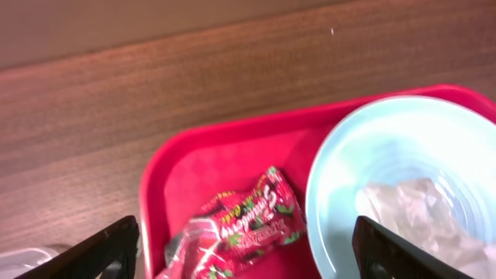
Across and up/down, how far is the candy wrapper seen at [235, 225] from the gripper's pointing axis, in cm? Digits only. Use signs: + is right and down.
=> -0.8, 6.2
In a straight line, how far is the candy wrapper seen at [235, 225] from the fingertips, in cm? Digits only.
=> 8.9
